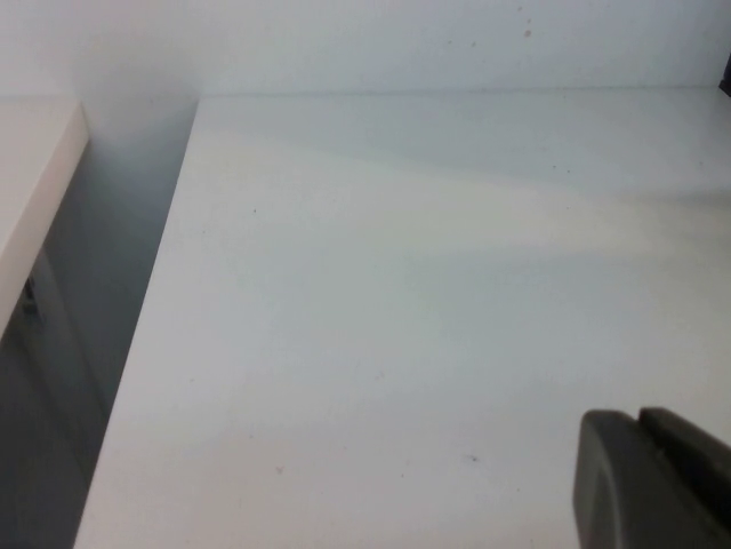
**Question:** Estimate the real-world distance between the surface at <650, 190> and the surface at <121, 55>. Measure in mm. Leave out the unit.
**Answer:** 400

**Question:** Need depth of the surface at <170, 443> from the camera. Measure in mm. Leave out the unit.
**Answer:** 306

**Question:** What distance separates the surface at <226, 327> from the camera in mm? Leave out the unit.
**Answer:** 362

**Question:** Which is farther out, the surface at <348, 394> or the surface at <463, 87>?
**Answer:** surface at <463, 87>

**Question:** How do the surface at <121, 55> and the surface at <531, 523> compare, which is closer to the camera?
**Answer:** surface at <531, 523>

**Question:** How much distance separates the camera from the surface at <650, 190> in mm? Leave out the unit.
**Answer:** 464

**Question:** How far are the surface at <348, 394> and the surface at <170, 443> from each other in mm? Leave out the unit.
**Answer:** 83

